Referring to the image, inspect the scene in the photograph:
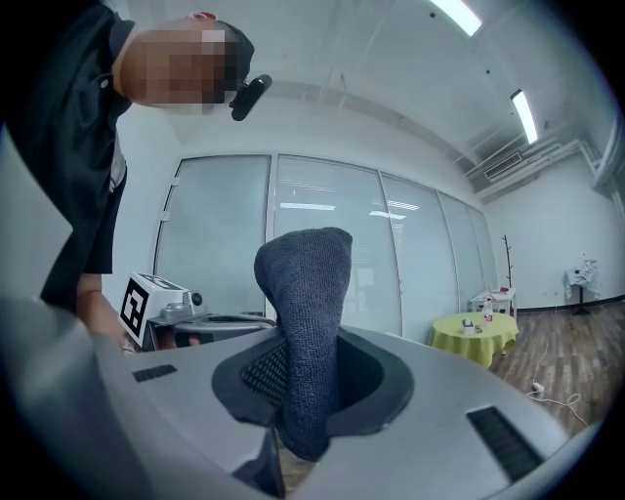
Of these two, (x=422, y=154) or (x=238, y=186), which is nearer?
(x=238, y=186)

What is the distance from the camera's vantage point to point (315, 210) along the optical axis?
1.177 m

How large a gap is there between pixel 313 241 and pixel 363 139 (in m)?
2.050

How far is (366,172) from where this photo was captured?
1400mm

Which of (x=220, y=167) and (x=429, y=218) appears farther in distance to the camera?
(x=429, y=218)

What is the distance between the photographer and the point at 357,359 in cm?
6.6

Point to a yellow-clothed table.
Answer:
(476, 336)

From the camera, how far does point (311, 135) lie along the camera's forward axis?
1334 mm

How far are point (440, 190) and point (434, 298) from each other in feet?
5.078

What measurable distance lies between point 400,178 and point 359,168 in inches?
22.44

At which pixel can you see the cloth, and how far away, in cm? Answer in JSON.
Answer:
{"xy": [307, 321], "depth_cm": 7.8}

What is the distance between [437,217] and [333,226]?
57.25 inches

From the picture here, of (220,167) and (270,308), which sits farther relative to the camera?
(220,167)

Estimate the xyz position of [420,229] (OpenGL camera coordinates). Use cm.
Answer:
(116.6, 23.3, -140.4)

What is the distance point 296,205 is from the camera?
1150 millimetres

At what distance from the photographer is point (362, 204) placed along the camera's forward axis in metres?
1.291

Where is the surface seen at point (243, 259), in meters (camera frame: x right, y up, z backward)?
(-0.486, -0.062, -0.970)

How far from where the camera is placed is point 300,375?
7.2 cm

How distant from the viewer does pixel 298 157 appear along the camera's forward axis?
1257mm
